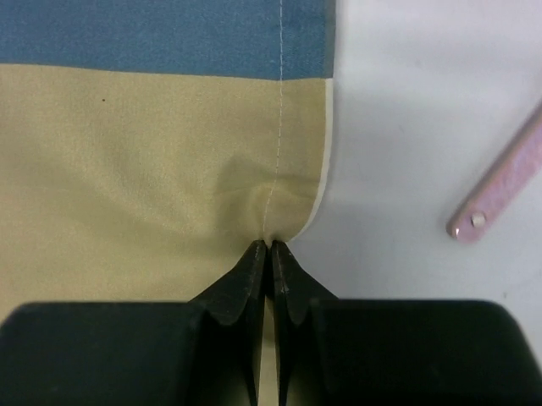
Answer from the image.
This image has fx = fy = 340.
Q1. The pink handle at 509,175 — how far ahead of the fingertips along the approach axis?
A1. 1.6 cm

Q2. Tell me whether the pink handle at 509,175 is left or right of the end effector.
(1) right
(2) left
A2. 1

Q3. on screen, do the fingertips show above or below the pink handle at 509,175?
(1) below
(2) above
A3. 1

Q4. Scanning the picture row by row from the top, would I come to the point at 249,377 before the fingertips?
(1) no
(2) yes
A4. 1

